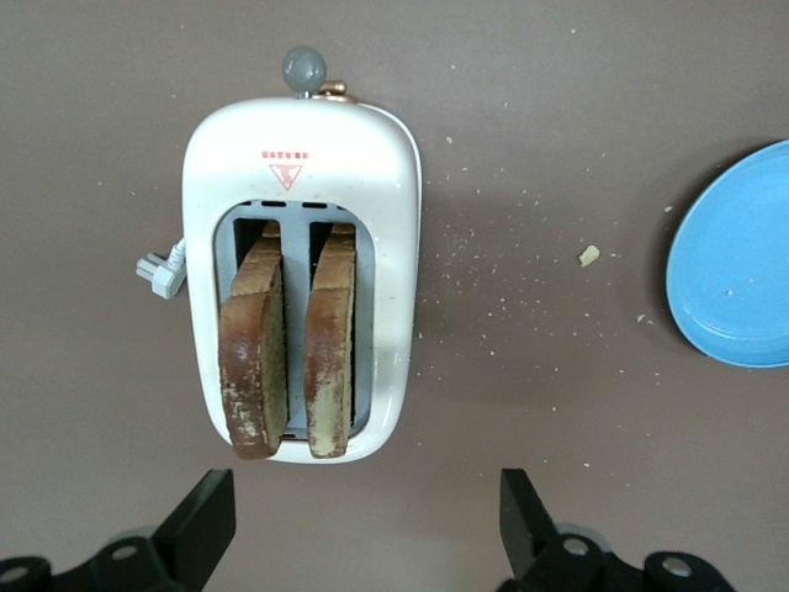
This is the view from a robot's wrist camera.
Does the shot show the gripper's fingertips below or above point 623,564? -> above
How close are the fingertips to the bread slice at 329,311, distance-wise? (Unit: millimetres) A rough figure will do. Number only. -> 81
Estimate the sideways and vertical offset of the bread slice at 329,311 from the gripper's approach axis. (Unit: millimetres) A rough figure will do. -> left: 21; up: 53
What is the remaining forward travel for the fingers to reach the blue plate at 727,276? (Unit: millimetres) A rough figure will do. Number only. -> 260
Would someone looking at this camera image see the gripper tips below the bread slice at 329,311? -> yes
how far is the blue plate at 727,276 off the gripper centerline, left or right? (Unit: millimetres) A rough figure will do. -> right: 300
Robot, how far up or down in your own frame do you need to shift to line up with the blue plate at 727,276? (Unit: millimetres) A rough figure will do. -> up: 62
